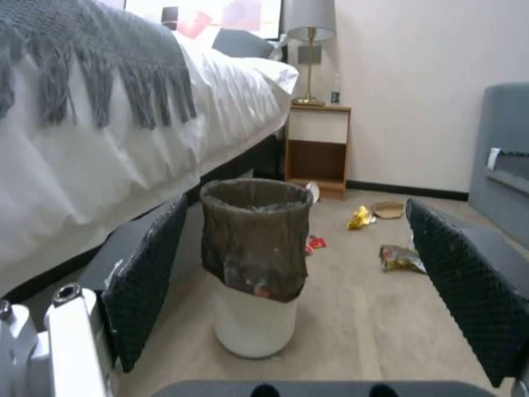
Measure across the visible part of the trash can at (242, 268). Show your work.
Actual size ~ 20.4 cm
Edge pixels: (204, 268), (306, 268)
Size in pixels = 306 - 204 = 102 px
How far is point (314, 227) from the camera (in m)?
1.226
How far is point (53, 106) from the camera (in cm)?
33.6
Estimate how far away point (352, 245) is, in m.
1.078
